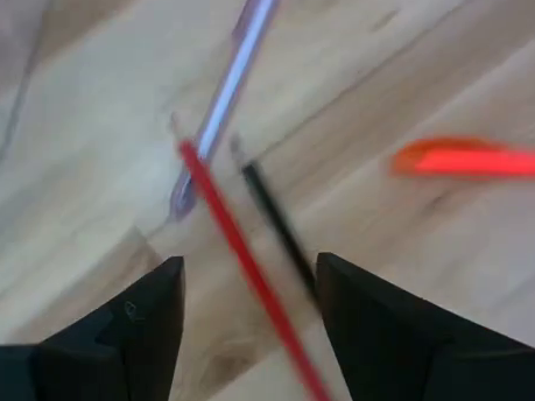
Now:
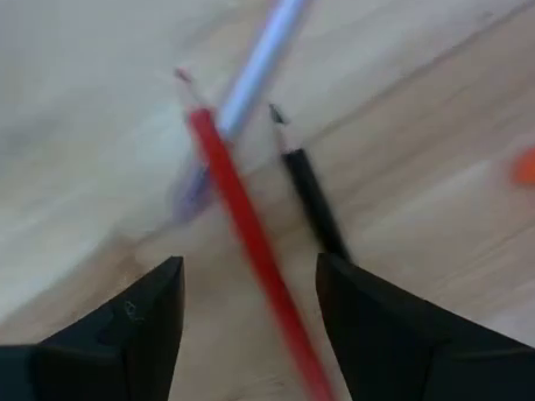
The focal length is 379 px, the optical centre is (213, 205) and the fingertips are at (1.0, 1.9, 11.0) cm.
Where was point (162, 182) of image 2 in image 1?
[162, 192]
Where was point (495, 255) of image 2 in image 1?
[385, 222]
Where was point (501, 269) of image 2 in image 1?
[389, 232]
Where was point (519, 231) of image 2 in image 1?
[398, 204]
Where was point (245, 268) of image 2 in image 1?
[224, 248]
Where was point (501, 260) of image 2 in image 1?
[389, 225]
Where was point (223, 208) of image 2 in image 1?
[204, 206]
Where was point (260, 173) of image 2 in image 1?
[228, 181]
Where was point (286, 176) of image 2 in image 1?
[245, 182]
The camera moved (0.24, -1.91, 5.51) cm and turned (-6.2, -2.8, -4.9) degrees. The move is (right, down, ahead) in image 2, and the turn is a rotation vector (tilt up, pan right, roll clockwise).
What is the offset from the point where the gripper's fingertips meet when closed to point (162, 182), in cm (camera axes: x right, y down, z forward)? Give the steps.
Match in image 1: (162, 192)
Lens distortion: small
With the camera's turn undone = (162, 192) rotated by (6.2, 2.8, 4.9) degrees = (183, 147)
Shift in y = 147 - 182 = -35 px
Pixels from centre = 147 - 205 = -58 px
Depth = (focal length * move down - pixels from centre * move ahead) / shift = (379 * (-1.91) - (-58) * 5.51) / (-35) = (-723.89 - (-319.58)) / (-35) = -404.31 / (-35) = 11.6 cm
Right of the camera = (x - centre x) * depth / focal length = (162 - 213) * 11.6 / 379 = -1.6 cm
Down from the camera = (y - centre y) * depth / focal length = (182 - 205) * 11.6 / 379 = -0.7 cm
From the fingertips = (right, down, depth) - fingertips = (-1.6, -0.7, 11.6) - (1.0, 1.9, 11.0) = (-2.6, -2.6, 0.6) cm
If I closed now, would that point be between the fingertips? no
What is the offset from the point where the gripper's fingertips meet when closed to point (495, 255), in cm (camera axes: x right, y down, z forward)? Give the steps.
Match in image 1: (385, 222)
Lens distortion: small
With the camera's turn undone = (385, 222) rotated by (6.2, 2.8, 4.9) degrees = (407, 197)
Shift in x = 407 - 495 = -88 px
Pixels from centre = 407 - 213 = 194 px
Depth = (focal length * move right - pixels from centre * move ahead) / shift = (379 * 0.24 - 194 * 5.51) / (-88) = (90.96 - 1068.94) / (-88) = -977.98 / (-88) = 11.1 cm
Right of the camera = (x - centre x) * depth / focal length = (495 - 213) * 11.1 / 379 = 8.3 cm
Down from the camera = (y - centre y) * depth / focal length = (255 - 205) * 11.1 / 379 = 1.5 cm
From the fingertips = (right, down, depth) - fingertips = (8.3, 1.5, 11.1) - (1.0, 1.9, 11.0) = (7.3, -0.4, 0.1) cm
If I closed now, would that point be between the fingertips? no
